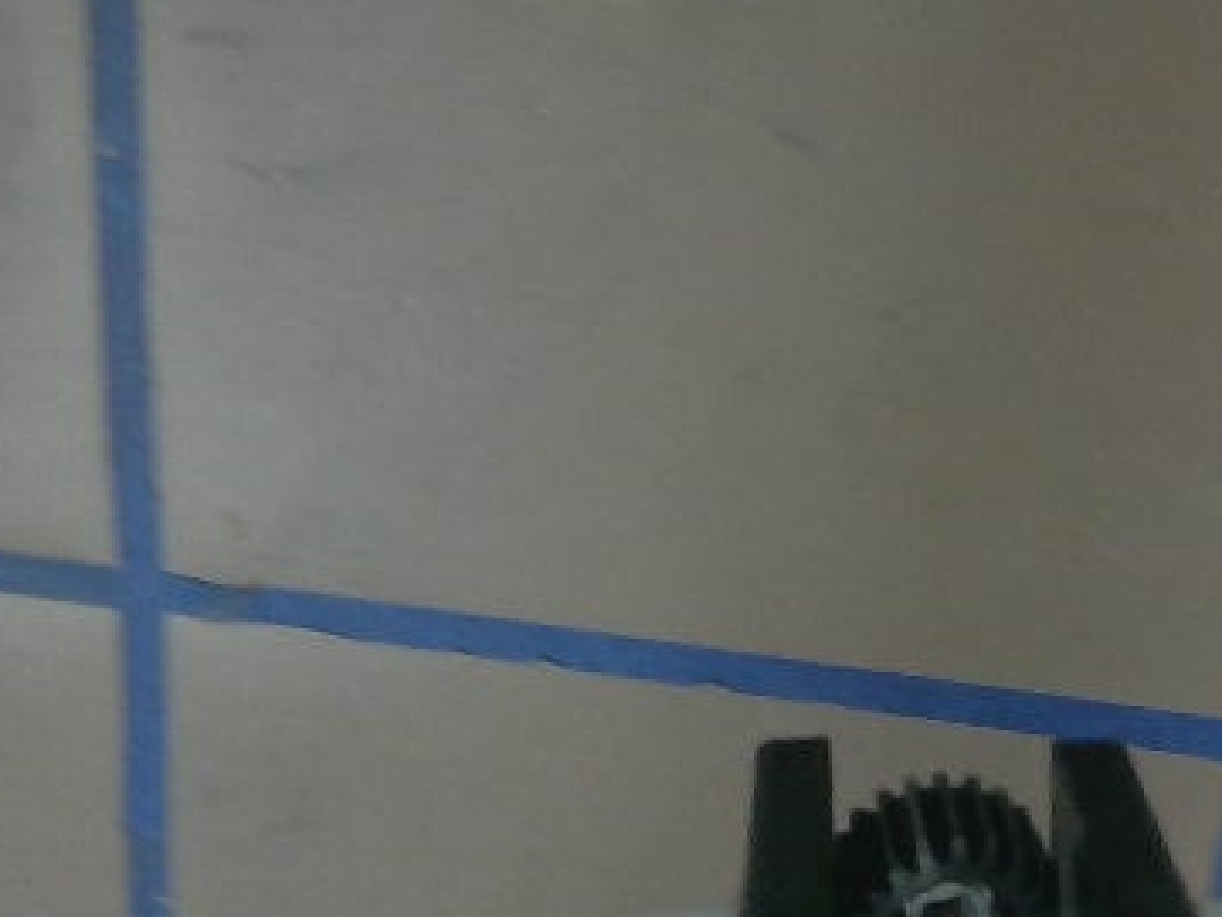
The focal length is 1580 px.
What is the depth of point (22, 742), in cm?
34.9
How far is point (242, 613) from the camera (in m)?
0.335
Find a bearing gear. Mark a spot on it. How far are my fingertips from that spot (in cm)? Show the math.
Where the fingertips would meet: at (941, 840), depth ≈ 16.0 cm
Bearing gear: at (941, 867), depth ≈ 13.8 cm
Forward = object depth − fingertip depth = 13.8 − 16.0 = -2.2 cm
Right of the fingertips ≈ -0.2 cm
Down from the fingertips ≈ -0.5 cm
Straight-line distance = √(forward² + right² + down²) = √((-2.2)² + (-0.2)² + (-0.5)²) = 2.3 cm
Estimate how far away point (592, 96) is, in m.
0.297
